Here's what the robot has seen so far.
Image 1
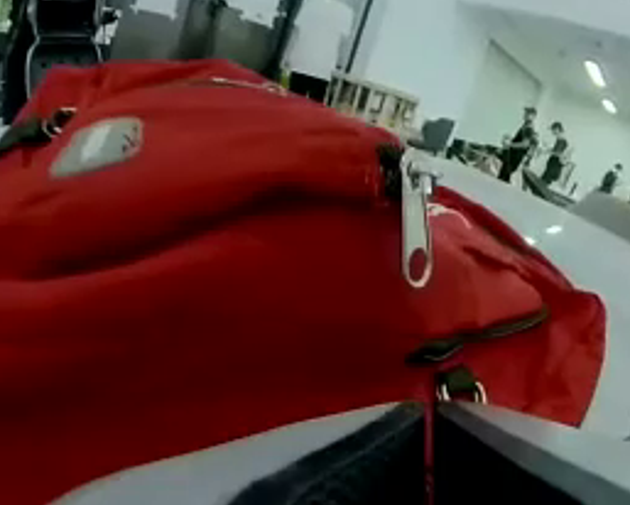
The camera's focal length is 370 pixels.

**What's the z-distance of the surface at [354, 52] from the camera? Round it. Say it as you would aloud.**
three hundred seventy-seven centimetres

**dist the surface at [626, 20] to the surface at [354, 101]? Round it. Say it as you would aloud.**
three hundred seven centimetres

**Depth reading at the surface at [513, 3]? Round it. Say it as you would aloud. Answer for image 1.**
three hundred thirty-two centimetres

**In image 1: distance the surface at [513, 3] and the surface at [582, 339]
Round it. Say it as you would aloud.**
four hundred seventy-five centimetres

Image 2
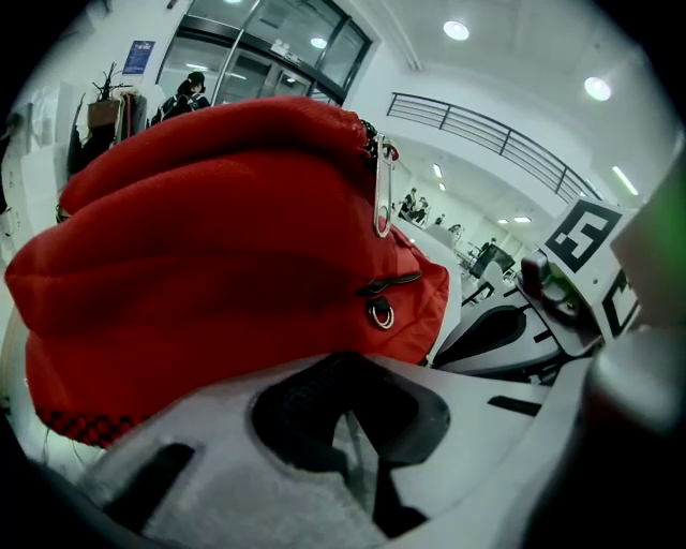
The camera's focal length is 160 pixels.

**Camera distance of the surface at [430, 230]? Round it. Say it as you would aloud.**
one hundred forty centimetres

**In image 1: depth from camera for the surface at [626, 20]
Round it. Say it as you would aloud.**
two hundred forty-six centimetres

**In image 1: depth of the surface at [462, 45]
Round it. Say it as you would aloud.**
four hundred thirty centimetres

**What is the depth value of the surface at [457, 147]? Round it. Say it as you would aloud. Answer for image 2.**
two hundred fifty-eight centimetres

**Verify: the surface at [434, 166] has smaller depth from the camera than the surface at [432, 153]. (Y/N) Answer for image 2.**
N

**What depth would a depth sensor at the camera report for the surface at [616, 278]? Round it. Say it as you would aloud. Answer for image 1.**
forty-six centimetres

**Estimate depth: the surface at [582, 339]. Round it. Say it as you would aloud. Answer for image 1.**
twenty-two centimetres

